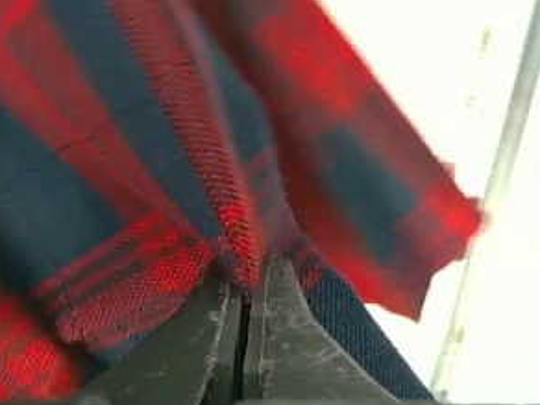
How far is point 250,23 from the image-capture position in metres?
0.206

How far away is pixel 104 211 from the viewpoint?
0.186 meters

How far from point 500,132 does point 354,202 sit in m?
0.088

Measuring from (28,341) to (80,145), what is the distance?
2.09 inches

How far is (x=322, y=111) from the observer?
8.43 inches

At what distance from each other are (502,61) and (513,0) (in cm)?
2.3

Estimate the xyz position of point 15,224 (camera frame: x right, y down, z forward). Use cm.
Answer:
(-6.7, 0.6, 19.1)

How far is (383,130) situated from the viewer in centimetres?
22.8

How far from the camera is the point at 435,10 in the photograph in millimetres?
255

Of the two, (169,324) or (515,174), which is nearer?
(169,324)

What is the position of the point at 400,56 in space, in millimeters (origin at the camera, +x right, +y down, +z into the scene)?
(47, -53, 259)

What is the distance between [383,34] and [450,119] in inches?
1.74

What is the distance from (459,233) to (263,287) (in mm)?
147

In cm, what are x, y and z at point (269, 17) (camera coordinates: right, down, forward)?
(0.0, -5.3, 20.7)

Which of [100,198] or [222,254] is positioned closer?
[222,254]

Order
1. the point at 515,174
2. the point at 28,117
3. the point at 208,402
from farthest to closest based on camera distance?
1. the point at 515,174
2. the point at 28,117
3. the point at 208,402

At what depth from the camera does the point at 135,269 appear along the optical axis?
0.184 m

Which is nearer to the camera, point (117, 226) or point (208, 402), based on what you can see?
point (208, 402)

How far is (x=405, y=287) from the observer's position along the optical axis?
0.805 feet

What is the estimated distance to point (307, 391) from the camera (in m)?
0.079

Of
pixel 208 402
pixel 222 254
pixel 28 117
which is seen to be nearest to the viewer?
pixel 208 402

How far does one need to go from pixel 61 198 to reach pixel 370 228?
0.097m

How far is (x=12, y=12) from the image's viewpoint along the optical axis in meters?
0.173
